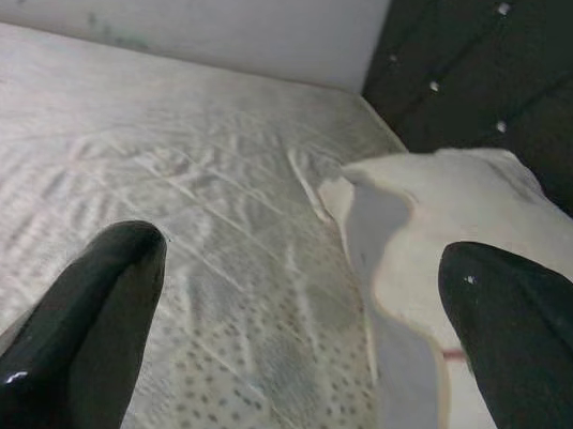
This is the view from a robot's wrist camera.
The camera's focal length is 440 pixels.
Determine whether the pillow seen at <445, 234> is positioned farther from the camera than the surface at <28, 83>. no
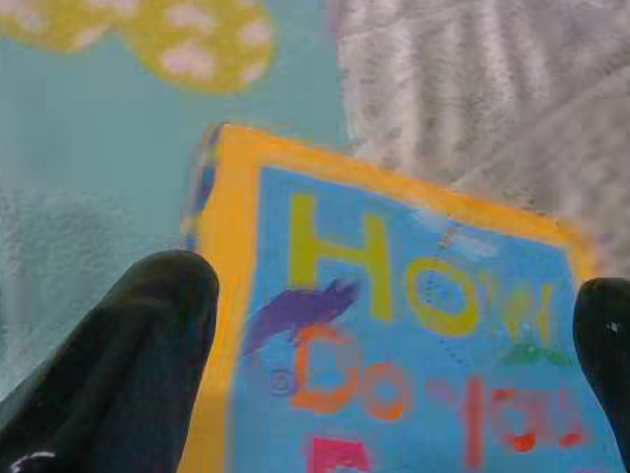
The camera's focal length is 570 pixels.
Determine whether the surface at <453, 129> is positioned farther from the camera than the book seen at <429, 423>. yes
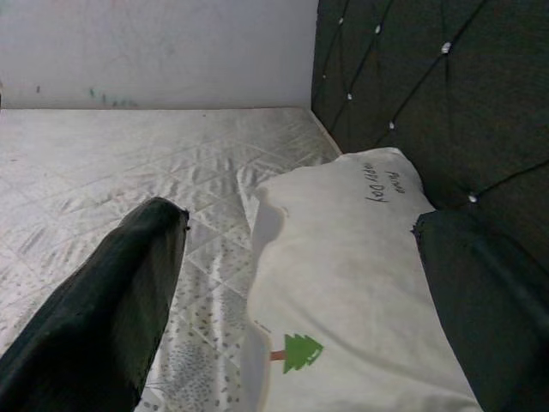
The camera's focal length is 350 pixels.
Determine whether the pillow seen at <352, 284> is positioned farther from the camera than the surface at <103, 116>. no
